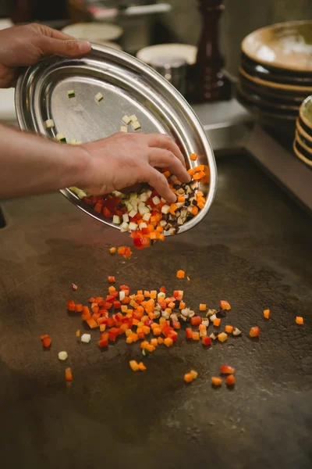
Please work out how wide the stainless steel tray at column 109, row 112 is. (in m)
0.261 m
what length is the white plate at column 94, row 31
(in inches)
5.9 in
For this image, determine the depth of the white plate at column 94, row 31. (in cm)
200.6 cm
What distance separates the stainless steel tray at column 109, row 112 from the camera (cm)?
133.0 cm
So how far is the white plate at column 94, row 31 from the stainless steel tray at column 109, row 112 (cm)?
74.6 cm
